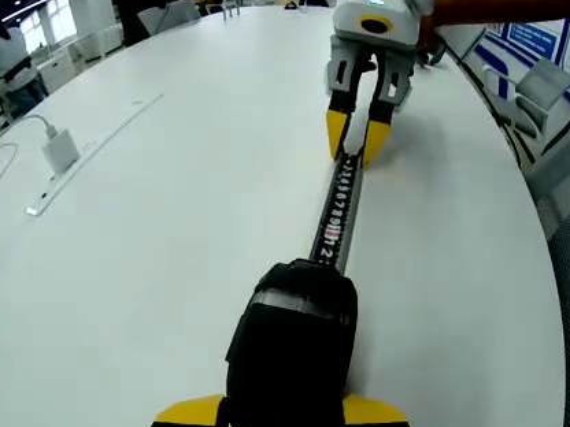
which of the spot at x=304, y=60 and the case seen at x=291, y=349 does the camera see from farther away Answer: The spot at x=304, y=60
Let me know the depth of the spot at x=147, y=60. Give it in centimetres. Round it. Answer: Around 70 cm
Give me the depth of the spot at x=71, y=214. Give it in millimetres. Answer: Around 268 mm
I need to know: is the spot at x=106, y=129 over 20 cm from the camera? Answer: Yes
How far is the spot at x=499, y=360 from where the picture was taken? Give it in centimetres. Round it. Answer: Around 15 cm
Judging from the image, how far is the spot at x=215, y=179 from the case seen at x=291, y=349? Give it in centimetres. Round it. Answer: Around 22 cm
